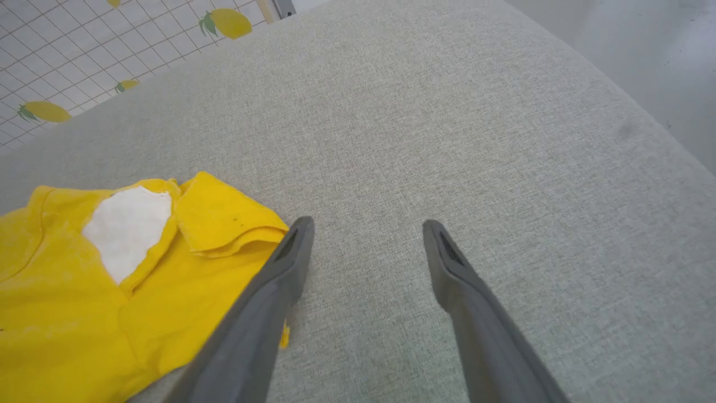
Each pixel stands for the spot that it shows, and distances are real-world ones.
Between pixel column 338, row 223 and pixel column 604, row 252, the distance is 131 mm.
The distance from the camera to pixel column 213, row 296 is 143 mm.
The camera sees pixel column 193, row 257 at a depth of 159 mm.
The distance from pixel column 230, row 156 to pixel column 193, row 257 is 73 mm.
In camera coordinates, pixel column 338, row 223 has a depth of 153 mm.
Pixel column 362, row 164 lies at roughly 169 mm from the camera.
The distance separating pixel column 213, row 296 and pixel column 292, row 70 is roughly 184 mm.
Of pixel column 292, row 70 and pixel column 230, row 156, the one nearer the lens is pixel column 230, row 156.
